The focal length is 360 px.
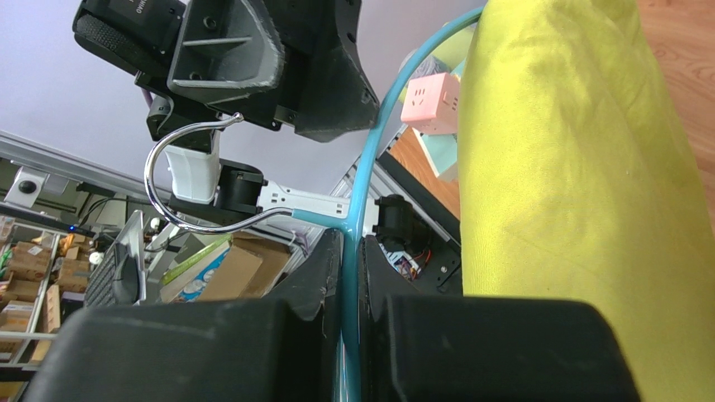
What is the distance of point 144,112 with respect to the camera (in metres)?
0.660

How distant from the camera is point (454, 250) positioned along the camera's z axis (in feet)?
2.148

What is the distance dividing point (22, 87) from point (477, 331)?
0.785m

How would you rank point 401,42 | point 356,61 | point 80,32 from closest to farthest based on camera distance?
1. point 356,61
2. point 80,32
3. point 401,42

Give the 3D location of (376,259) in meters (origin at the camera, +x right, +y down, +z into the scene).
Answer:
(0.007, 0.018, 0.111)

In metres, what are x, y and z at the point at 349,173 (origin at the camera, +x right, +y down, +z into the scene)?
(-0.009, -0.069, 0.944)

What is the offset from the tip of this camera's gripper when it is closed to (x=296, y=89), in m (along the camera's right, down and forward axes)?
(-0.035, -0.087, 0.078)

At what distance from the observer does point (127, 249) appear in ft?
2.338

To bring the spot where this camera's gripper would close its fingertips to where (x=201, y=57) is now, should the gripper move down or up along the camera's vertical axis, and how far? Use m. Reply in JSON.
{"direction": "up", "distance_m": 0.090}

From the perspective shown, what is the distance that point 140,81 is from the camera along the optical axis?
11.14 inches

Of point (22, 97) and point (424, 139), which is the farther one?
point (22, 97)

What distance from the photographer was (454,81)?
1.473ft

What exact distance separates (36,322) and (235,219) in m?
4.409

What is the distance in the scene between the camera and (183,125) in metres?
0.315

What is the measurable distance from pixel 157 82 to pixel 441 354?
328 mm

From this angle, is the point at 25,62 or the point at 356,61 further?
the point at 25,62

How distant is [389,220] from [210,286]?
1.742 feet

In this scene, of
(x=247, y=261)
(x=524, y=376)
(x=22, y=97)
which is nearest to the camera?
(x=524, y=376)

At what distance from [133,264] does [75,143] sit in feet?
0.801

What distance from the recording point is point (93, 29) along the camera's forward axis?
9.22 inches

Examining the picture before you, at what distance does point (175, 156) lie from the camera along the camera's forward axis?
15.64 inches

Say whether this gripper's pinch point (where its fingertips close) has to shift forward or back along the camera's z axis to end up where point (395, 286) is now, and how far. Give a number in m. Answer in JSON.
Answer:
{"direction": "back", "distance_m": 0.061}

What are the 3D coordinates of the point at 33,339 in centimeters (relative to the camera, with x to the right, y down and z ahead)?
(-307.5, 134.0, 343.3)

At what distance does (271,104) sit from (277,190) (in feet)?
1.191

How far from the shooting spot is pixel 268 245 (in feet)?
3.087

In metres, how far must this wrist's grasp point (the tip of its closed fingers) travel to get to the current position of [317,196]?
0.444

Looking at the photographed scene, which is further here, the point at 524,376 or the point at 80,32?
the point at 80,32
